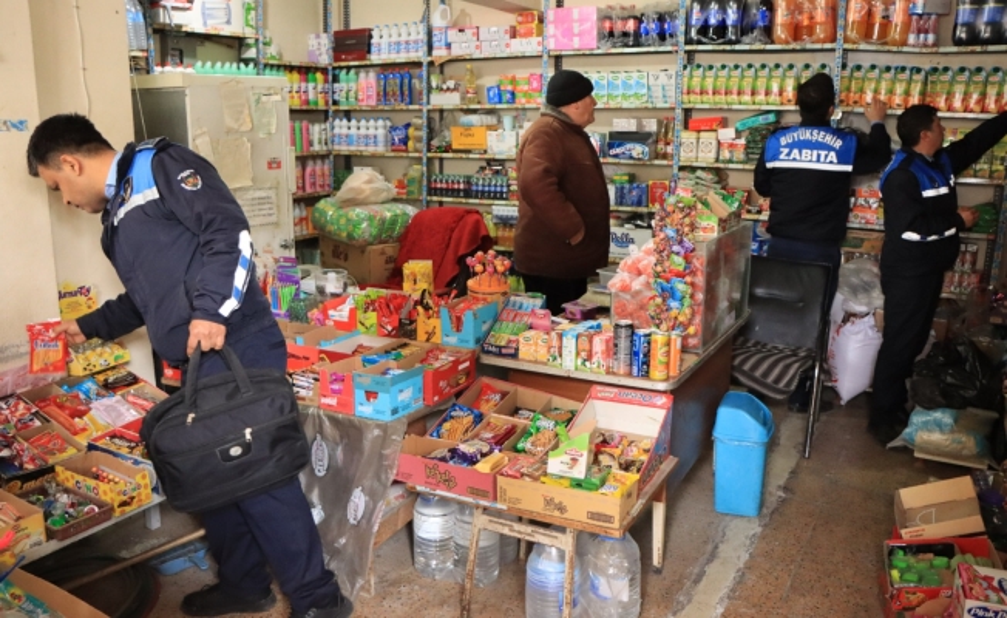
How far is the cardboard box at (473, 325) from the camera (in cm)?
370.9
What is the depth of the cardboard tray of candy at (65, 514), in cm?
294.9
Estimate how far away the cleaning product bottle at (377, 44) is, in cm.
761.7
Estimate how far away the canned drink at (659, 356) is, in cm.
334.0
